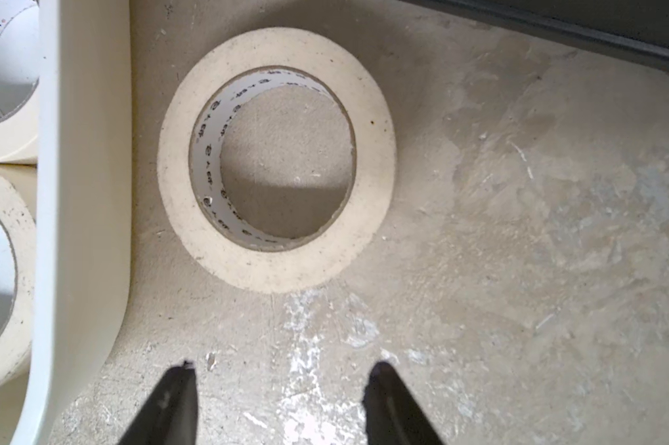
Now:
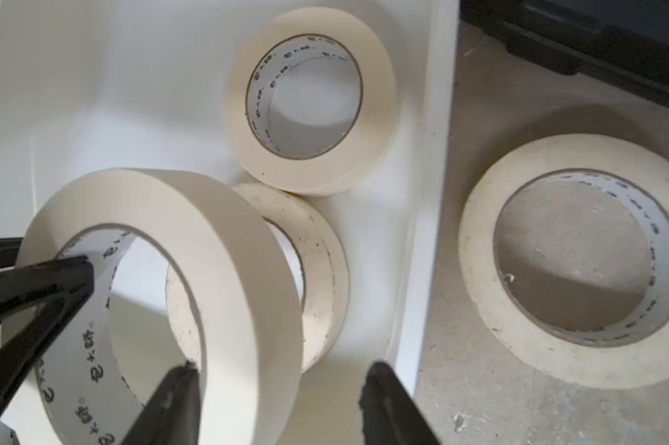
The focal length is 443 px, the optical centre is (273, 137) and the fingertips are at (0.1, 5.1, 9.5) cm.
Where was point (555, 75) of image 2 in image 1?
out of view
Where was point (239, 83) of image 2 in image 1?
out of view
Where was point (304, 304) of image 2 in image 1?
[18, 283]
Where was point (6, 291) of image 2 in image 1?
out of view
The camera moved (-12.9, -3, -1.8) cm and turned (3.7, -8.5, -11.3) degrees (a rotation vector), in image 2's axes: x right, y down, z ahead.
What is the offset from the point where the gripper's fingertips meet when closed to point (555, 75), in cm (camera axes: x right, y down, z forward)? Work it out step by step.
In image 1: out of view, so can't triangulate
Depth ≈ 27.1 cm
Right of the camera ≈ 17.2 cm
Down from the camera ≈ -3.6 cm
From the fingertips = (right, down, depth) - fingertips = (17.2, -3.6, 27.1) - (0.1, 5.1, 9.5) = (17.1, -8.7, 17.6) cm
Between the fingers? no
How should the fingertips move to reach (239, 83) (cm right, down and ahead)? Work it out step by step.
In image 1: out of view, so can't triangulate
Depth ≈ 30.7 cm
Right of the camera ≈ -2.4 cm
Down from the camera ≈ -3.5 cm
From the fingertips = (right, down, depth) - fingertips = (-2.4, -3.5, 30.7) - (0.1, 5.1, 9.5) = (-2.5, -8.6, 21.2) cm
Between the fingers? no
